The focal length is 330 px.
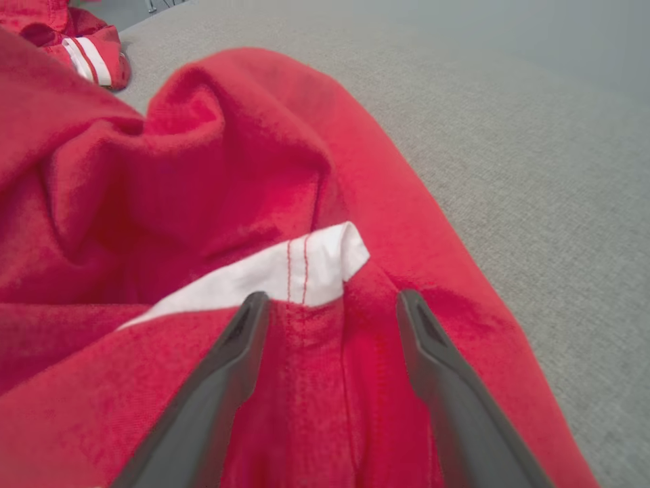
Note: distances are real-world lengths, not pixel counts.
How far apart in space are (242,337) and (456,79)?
24.1 cm

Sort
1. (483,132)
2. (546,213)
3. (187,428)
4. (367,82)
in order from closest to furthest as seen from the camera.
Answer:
1. (187,428)
2. (546,213)
3. (483,132)
4. (367,82)

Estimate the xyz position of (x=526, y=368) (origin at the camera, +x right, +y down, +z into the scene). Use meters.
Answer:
(0.065, 0.040, 0.103)

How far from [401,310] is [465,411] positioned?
3.5cm

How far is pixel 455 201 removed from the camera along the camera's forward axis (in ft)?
0.537

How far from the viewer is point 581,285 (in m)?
0.125

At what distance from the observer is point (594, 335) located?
0.370 ft

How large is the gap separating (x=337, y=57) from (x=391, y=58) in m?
0.045

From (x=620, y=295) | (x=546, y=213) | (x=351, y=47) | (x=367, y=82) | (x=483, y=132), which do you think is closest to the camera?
(x=620, y=295)

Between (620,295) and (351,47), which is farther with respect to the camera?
(351,47)

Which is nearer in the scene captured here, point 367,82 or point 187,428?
point 187,428

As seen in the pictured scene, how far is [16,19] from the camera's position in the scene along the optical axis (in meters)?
0.298

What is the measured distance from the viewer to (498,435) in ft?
0.192

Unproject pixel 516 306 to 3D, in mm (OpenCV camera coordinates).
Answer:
(73, 24, 124)

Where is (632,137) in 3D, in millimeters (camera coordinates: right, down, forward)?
(167, -58, 178)

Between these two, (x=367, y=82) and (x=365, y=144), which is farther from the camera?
(x=367, y=82)

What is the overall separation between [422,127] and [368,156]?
8.4cm

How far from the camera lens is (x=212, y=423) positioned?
0.064m

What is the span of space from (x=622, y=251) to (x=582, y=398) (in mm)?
67

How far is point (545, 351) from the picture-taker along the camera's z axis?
0.112m

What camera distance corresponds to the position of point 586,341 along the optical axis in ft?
0.366

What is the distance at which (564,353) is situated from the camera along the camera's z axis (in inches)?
4.36

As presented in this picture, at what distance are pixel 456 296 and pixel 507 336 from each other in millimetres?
21
